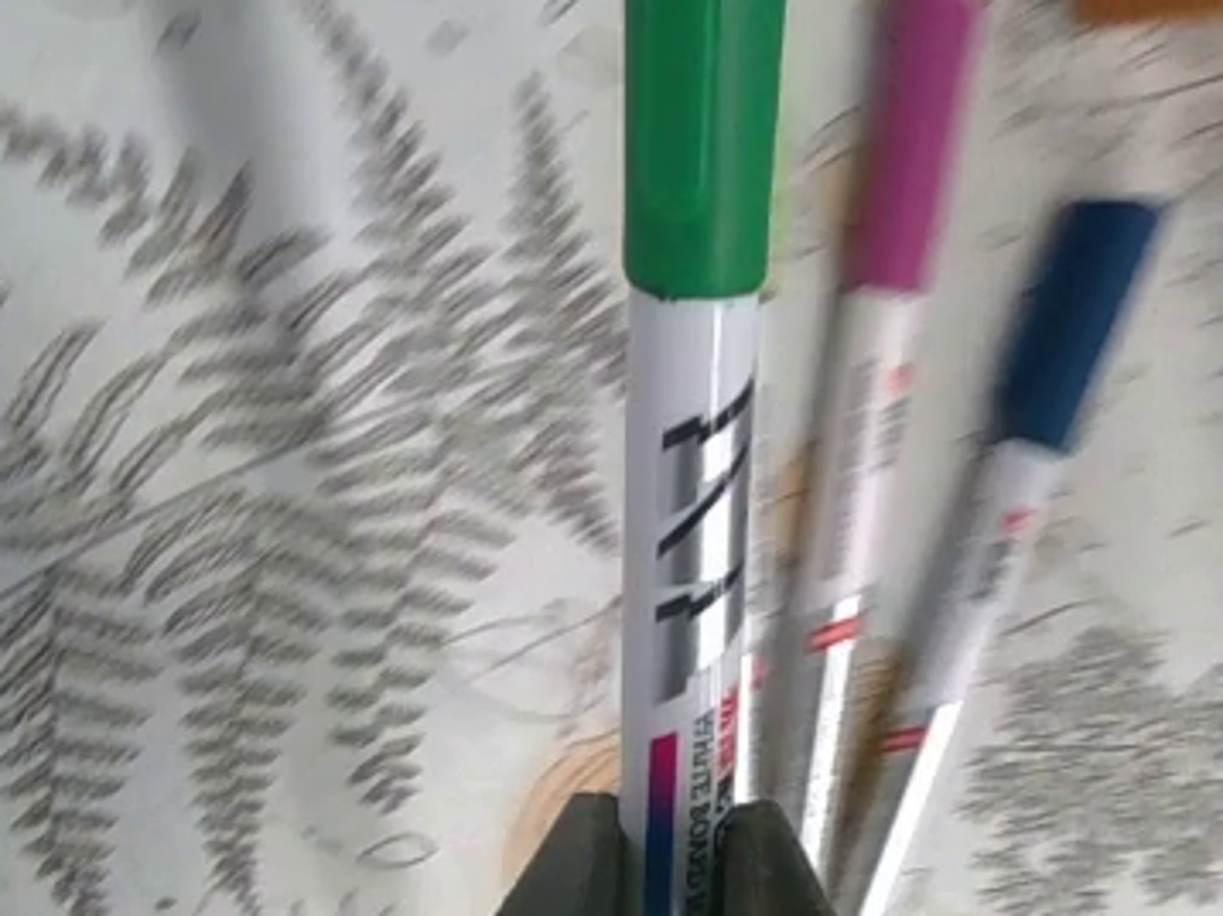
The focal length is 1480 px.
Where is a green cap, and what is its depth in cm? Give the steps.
Pixel: (678, 148)
Endpoints: (626, 52), (780, 52)
Size in pixels = 780 - 626 = 154 px
Actual size ≈ 1.0 cm
Distance = focal length · actual size / size in pixels = 1480 · 1.0 / 154 = 9.6 cm
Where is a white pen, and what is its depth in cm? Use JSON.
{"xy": [1091, 264], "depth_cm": 22.0}
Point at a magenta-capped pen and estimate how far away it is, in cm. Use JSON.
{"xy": [930, 11], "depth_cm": 19.8}
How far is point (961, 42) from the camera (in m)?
0.20
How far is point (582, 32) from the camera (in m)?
0.18
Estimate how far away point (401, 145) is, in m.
0.17
